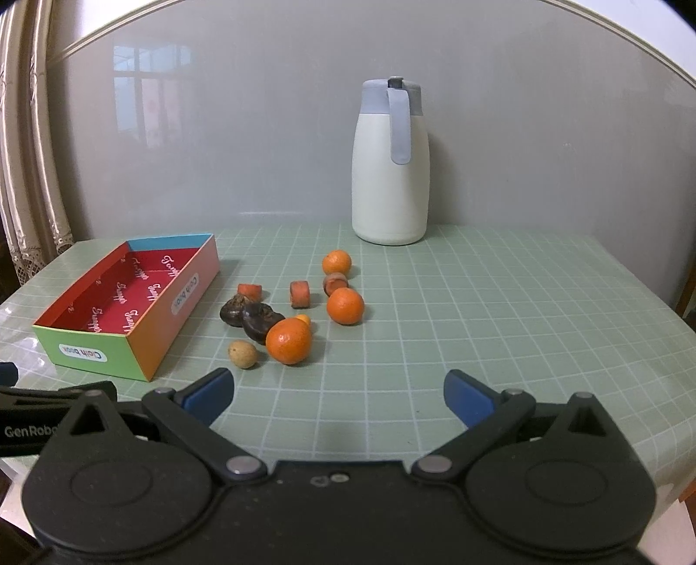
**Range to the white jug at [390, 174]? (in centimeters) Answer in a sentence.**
From the viewpoint of this photo, the white jug at [390, 174] is 45.3 centimeters away.

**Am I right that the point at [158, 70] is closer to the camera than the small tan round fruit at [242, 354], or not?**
no

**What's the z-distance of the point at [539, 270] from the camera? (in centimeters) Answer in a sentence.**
The point at [539, 270] has a depth from the camera of 44.2 centimeters.

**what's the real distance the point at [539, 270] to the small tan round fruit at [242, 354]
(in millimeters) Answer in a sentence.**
In the real scene, the point at [539, 270] and the small tan round fruit at [242, 354] are separated by 445 millimeters, point to point.

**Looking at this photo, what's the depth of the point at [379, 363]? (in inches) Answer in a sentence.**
The point at [379, 363] has a depth from the camera of 11.5 inches.

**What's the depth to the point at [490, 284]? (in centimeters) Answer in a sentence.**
The z-distance from the camera to the point at [490, 284] is 41.1 centimeters.

